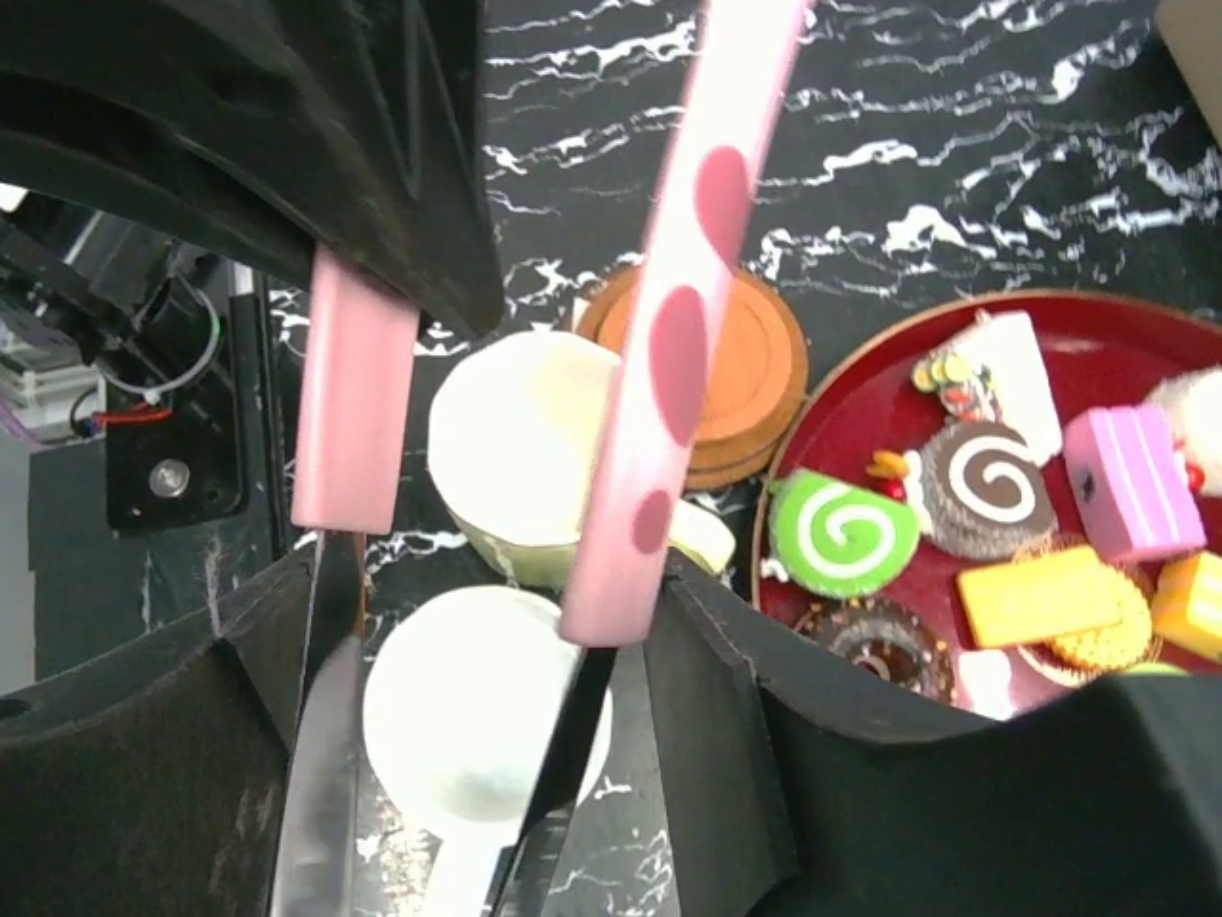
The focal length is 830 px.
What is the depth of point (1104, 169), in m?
0.45
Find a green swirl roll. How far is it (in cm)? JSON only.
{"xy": [846, 533], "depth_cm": 34.6}
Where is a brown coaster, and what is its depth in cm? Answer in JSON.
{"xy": [762, 362], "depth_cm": 37.7}
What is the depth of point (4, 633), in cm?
39.9
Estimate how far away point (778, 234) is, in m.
0.45
